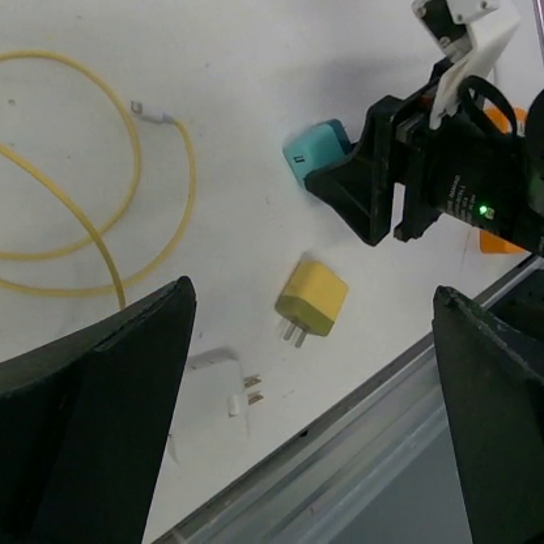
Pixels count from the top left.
The gap between the jaw tips and the teal plug at <322, 145> is about 24.7 centimetres.
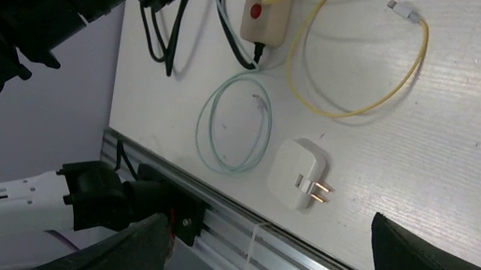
The gap between the jaw tips and the cream power strip at <264, 25> is about 30.3 centimetres.
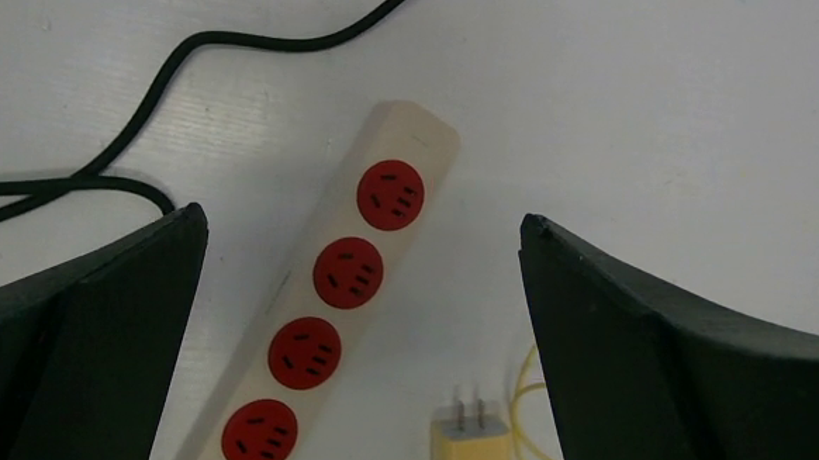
The gap between the jaw tips and the beige power strip at <265, 404> is about 16.4 centimetres.
